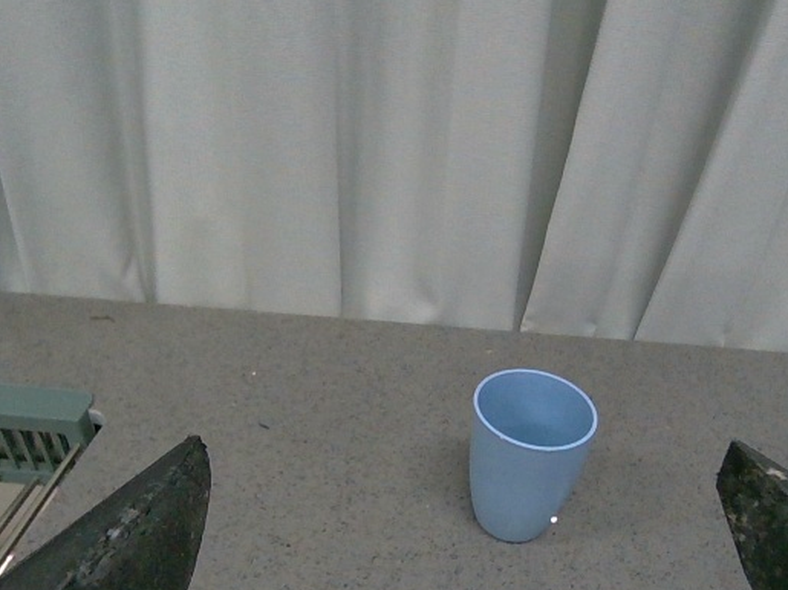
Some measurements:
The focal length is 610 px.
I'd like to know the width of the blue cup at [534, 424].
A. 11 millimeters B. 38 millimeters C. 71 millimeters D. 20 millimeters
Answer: C. 71 millimeters
